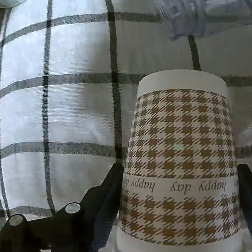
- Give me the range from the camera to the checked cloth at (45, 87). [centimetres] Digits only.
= 16.3
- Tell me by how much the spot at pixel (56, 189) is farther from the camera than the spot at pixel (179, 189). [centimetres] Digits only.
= 7.8
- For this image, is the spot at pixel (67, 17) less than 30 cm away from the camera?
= Yes.
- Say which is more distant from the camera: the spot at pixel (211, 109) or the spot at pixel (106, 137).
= spot at pixel (106, 137)
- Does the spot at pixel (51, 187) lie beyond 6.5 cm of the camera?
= Yes.
